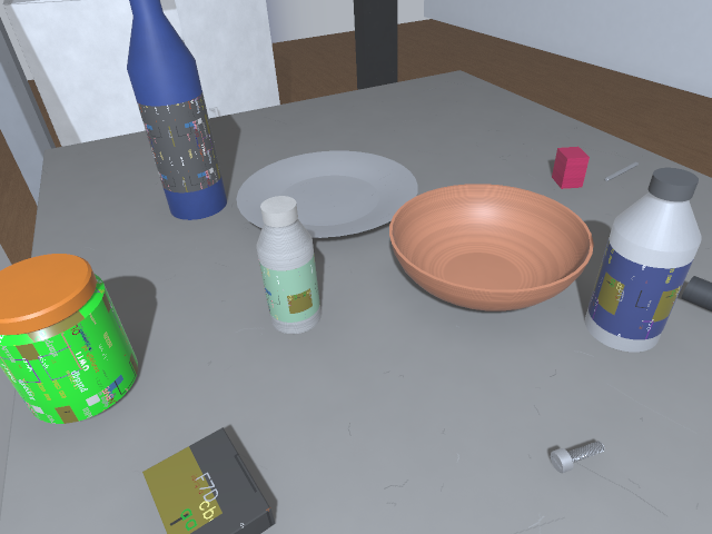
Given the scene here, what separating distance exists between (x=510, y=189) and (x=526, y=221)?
0.041 meters

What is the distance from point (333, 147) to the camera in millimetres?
828

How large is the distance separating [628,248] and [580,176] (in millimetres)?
306

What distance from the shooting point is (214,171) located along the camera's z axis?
25.54 inches

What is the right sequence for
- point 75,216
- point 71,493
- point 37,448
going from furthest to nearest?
point 75,216, point 37,448, point 71,493

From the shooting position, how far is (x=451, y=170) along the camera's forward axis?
741 millimetres

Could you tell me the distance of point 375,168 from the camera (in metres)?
0.730

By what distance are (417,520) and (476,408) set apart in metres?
0.103

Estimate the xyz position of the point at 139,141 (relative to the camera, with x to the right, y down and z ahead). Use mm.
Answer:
(-377, -218, 887)

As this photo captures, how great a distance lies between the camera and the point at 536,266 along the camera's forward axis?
53.5 cm

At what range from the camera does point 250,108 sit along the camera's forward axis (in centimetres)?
188.8

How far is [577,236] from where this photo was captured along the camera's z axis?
0.509 meters

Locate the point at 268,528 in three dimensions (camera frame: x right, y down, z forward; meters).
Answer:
(-0.058, 0.173, 0.336)

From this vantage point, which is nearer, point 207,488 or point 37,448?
point 207,488

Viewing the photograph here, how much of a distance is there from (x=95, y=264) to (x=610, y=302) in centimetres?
54.4

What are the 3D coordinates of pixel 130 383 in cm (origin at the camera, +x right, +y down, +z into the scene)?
(-19.1, 9.9, 43.1)

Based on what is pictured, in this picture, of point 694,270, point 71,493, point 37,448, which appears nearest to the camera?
point 71,493

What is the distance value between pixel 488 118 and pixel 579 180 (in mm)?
272

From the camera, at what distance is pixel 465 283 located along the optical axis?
0.525m

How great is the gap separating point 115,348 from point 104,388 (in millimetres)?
33

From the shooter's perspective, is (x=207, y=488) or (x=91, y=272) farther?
(x=91, y=272)

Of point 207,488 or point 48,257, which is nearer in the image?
point 207,488

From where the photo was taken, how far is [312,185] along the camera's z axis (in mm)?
716
